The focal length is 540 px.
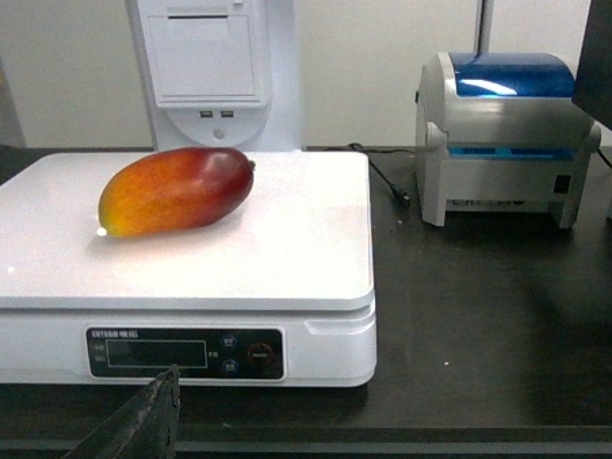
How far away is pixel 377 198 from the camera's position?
0.69 metres

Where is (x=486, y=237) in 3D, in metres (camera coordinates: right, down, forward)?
(0.201, 0.009, 0.592)

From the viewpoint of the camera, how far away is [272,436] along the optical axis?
0.36 metres

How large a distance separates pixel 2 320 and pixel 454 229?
1.462 ft

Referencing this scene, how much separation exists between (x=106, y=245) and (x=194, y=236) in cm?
6.5

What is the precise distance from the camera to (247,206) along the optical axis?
18.83 inches

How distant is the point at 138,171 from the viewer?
0.41m

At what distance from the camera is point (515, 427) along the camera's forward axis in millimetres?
353

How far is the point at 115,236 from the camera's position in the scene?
0.41m

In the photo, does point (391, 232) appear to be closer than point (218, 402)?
No

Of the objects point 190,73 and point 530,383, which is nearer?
point 530,383

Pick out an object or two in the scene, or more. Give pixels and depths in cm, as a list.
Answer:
- blue-topped printer [504,137]: 56.3 cm

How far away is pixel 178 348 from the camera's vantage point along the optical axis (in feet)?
1.18

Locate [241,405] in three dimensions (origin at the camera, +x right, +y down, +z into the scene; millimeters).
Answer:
(-45, 125, 381)

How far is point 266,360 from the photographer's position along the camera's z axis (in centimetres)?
35.9

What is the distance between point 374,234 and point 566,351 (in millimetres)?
251

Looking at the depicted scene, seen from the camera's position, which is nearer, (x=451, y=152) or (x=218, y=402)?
(x=218, y=402)

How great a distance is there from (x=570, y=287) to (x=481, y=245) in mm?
107
